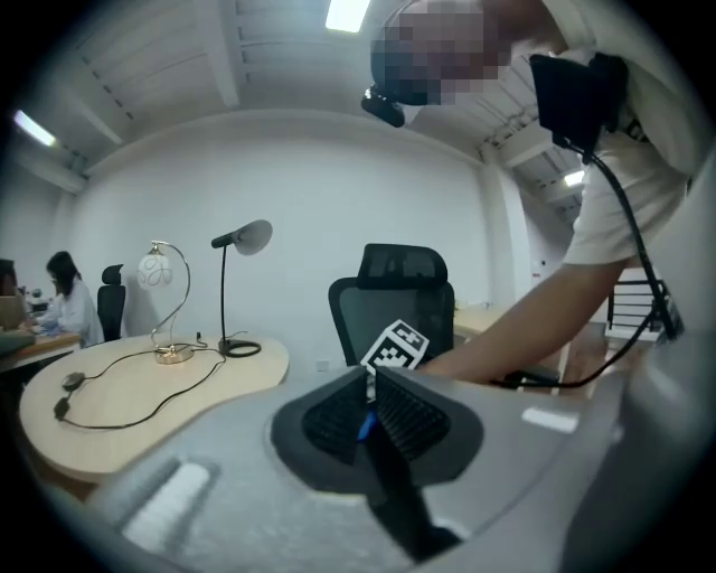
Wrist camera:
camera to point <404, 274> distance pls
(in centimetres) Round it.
About 55cm.
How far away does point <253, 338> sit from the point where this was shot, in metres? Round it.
About 0.64m.
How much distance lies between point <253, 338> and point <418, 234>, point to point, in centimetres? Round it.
About 133cm.
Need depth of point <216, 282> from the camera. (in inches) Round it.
About 36in.
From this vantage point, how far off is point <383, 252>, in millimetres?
About 528mm.
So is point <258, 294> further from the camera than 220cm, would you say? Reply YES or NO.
NO.
